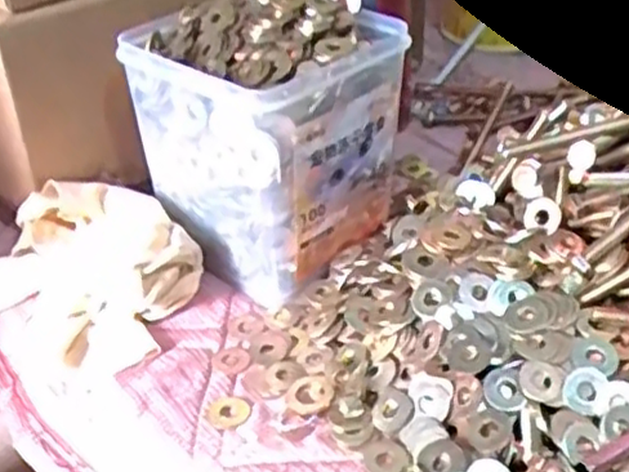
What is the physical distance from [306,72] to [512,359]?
0.212 m

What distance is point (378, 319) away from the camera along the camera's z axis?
49.6cm

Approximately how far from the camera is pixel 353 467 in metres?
0.435

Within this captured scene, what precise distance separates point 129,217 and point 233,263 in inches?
3.06

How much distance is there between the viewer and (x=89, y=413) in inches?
19.54

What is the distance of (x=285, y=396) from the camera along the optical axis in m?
0.474

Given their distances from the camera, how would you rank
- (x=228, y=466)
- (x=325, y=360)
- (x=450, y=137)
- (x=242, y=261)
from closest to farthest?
(x=228, y=466) → (x=325, y=360) → (x=242, y=261) → (x=450, y=137)

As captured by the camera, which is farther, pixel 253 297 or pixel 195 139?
pixel 253 297

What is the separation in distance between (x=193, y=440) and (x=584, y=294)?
0.790ft

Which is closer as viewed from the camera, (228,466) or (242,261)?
(228,466)

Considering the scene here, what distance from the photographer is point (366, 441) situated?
0.447 metres

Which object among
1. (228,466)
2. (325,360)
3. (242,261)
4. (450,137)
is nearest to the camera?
(228,466)

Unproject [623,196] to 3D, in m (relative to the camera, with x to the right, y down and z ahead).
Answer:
(0.186, -0.024, 0.485)

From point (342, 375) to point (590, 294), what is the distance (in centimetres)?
15.3

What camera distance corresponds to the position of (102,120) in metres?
0.579

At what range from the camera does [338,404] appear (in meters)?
0.462

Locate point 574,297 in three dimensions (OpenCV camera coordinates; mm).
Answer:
(149, 35, 462)

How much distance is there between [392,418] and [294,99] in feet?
0.642

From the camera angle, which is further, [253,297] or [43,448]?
[253,297]

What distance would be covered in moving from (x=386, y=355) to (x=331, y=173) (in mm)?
124

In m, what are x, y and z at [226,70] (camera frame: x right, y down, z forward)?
(-0.056, -0.106, 0.514)

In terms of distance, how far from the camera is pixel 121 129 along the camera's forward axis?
596 mm

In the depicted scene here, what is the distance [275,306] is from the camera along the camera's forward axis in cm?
54.7
